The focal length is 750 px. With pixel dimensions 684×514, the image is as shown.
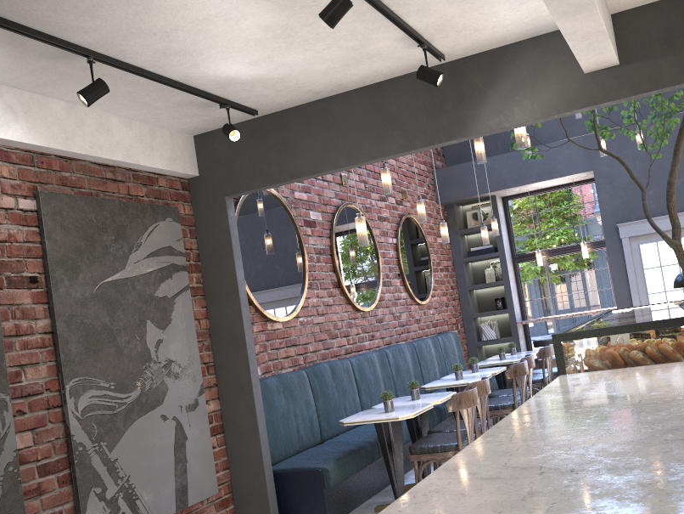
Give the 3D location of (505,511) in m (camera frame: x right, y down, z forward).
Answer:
(0.24, 0.37, 1.07)

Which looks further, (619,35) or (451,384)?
(451,384)

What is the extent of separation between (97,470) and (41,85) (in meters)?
2.16

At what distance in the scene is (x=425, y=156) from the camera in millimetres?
10954

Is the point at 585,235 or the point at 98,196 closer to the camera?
the point at 98,196

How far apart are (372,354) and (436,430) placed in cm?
185

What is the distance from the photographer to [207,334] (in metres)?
5.53

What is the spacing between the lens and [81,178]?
4688 millimetres

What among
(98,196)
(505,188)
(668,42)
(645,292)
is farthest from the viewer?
(505,188)

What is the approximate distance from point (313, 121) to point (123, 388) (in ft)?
7.05

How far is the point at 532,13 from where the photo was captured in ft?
13.7

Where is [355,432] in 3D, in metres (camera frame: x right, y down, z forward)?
(0.12, 1.55, 6.61)

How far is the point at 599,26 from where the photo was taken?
3.67 meters

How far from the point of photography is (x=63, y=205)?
445 centimetres

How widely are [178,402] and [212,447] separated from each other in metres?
0.52

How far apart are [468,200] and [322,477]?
6.60m

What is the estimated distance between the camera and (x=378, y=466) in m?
6.42

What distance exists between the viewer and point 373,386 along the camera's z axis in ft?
24.5

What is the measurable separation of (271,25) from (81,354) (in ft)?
6.98

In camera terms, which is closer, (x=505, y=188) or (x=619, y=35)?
(x=619, y=35)

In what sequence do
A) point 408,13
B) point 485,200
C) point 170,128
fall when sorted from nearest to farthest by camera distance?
point 408,13 < point 170,128 < point 485,200

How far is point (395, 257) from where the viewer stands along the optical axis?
920 centimetres

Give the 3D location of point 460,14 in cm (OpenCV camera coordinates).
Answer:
(64, -130, 405)
